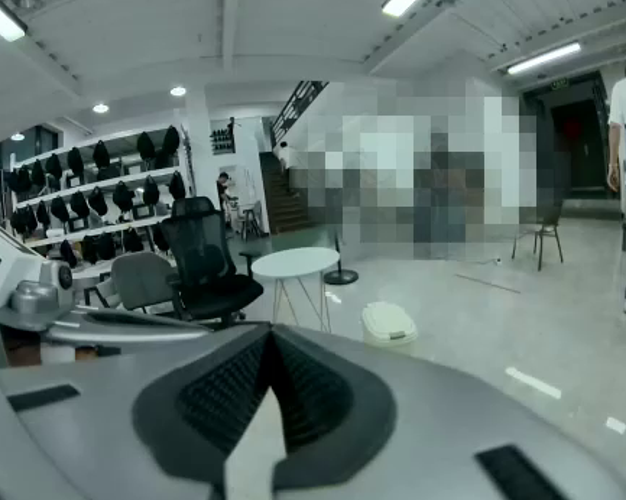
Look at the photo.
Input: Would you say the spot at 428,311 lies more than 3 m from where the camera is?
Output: no
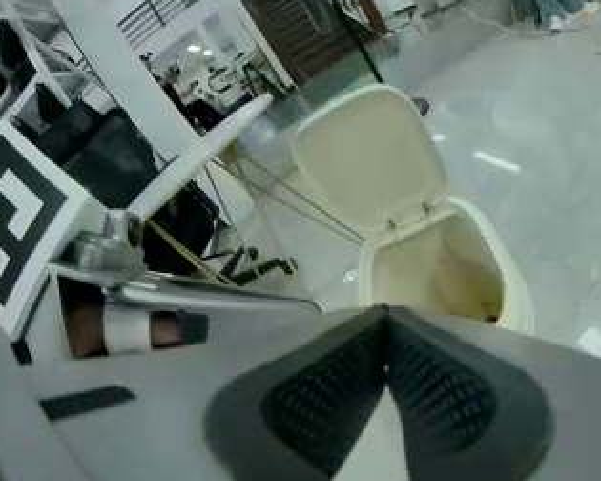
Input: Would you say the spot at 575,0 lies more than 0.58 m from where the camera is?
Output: yes
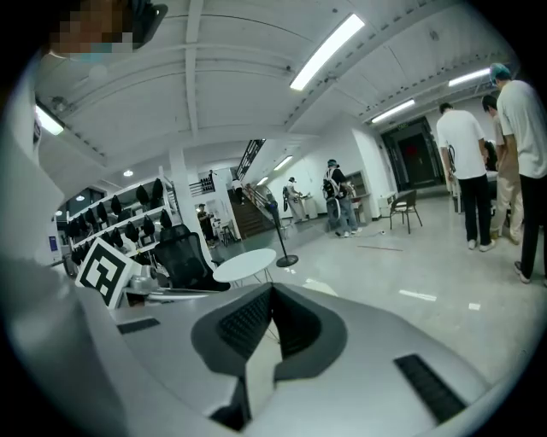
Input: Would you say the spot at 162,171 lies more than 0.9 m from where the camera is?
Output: yes
